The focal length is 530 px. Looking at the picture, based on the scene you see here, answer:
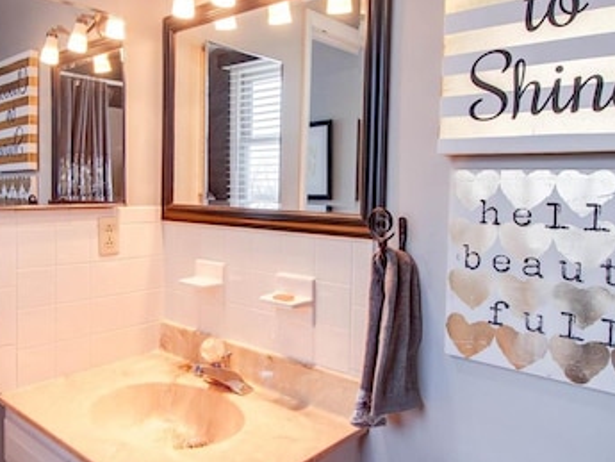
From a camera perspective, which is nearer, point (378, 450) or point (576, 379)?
point (576, 379)

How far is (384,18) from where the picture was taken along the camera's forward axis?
47.6 inches

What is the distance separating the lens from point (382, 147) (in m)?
1.22

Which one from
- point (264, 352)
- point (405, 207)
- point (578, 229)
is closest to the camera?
point (578, 229)

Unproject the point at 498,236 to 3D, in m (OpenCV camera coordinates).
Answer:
(0.36, 0.01, 1.08)

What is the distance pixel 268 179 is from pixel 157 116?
1.58ft

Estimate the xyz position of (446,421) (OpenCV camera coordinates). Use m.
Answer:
(0.28, 0.40, 1.18)

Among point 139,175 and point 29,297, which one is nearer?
point 29,297

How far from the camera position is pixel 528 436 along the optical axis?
1.08 metres

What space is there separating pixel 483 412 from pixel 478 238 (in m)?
0.35

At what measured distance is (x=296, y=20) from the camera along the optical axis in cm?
136

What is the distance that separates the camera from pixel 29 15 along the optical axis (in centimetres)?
129

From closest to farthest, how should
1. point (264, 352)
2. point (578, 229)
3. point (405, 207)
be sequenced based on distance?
point (578, 229)
point (405, 207)
point (264, 352)

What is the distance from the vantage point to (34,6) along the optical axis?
130 cm

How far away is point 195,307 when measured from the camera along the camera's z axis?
162cm

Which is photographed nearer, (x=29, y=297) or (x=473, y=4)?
(x=473, y=4)

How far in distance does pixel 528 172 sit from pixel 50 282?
1.18 metres

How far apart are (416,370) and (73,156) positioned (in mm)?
1035

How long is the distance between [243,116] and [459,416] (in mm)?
915

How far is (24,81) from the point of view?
127cm

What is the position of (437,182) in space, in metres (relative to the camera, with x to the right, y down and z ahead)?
(0.26, -0.10, 1.17)

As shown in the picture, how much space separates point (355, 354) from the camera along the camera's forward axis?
51.0 inches

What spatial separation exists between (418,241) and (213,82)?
2.54 feet
